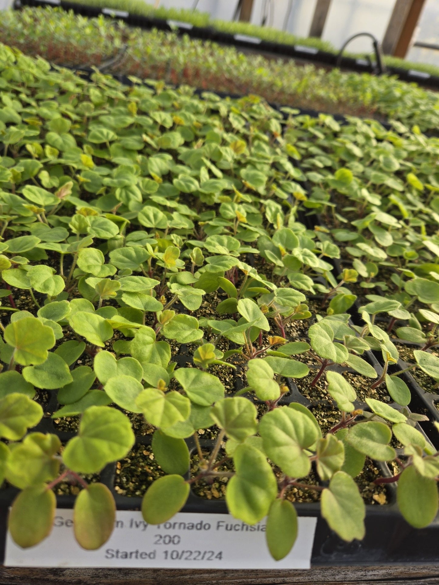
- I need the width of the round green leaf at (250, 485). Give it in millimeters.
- 15 millimeters
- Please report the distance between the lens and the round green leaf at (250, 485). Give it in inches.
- 7 inches
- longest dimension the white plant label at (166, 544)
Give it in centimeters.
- 10 centimeters
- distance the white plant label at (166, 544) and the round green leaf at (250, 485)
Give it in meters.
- 0.04 meters
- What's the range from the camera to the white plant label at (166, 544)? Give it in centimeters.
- 18 centimeters
